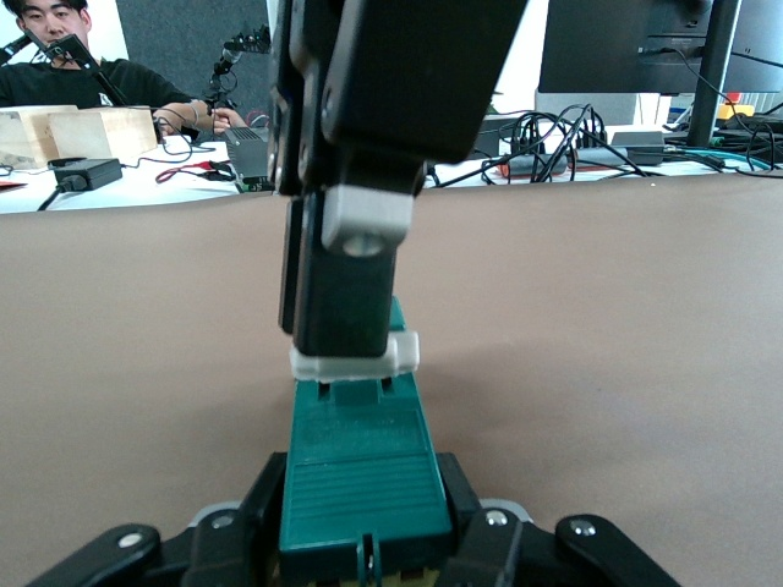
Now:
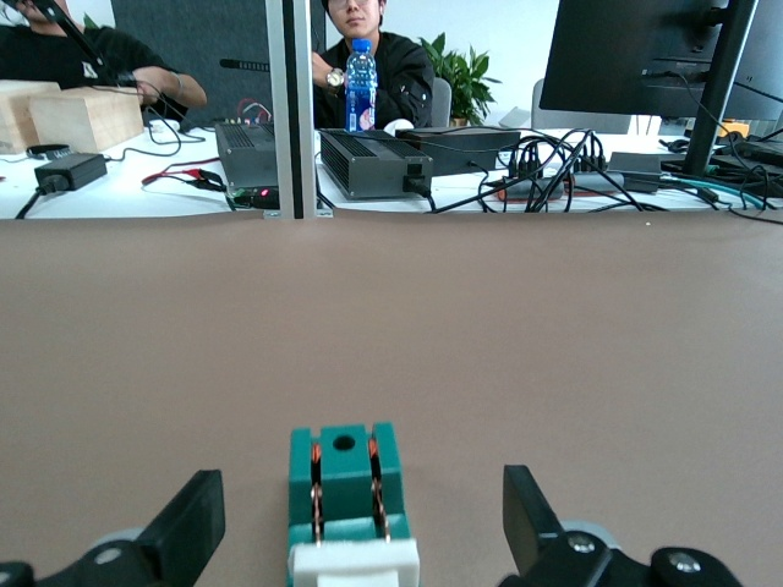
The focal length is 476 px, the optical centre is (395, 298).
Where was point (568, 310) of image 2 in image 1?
[573, 248]
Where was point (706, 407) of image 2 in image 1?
[717, 312]
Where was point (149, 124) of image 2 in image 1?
[163, 139]
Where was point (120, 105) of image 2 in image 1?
[134, 121]
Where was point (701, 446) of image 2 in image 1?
[713, 340]
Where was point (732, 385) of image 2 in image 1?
[743, 295]
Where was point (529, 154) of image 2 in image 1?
[529, 131]
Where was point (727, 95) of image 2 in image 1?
[725, 66]
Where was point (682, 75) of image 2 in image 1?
[678, 50]
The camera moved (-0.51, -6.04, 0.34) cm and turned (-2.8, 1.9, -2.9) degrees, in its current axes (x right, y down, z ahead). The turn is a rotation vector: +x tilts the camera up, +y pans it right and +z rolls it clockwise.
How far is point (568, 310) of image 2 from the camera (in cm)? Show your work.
In image 1: (573, 248)
Lens distortion: small
Corrected for the turn = (573, 248) rotated by (2.8, -1.9, 2.9) degrees = (559, 234)
Parallax in y = 234 - 310 = -76 px
Pixels from centre = 234 - 298 = -64 px
Depth = (focal length * move down - pixels from centre * move ahead) / parallax = (476 * (-6.04) - (-64) * 0.34) / (-76) = (-2875.04 - (-21.76)) / (-76) = -2853.28 / (-76) = 37.5 cm
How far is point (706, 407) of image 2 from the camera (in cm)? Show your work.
In image 1: (717, 312)
Lens distortion: small
Corrected for the turn = (717, 312) rotated by (2.8, -1.9, 2.9) degrees = (694, 304)
Parallax in y = 304 - 407 = -103 px
Pixels from centre = 304 - 298 = 6 px
Depth = (focal length * move down - pixels from centre * move ahead) / parallax = (476 * (-6.04) - 6 * 0.34) / (-103) = (-2875.04 - 2.04) / (-103) = -2877.08 / (-103) = 27.9 cm
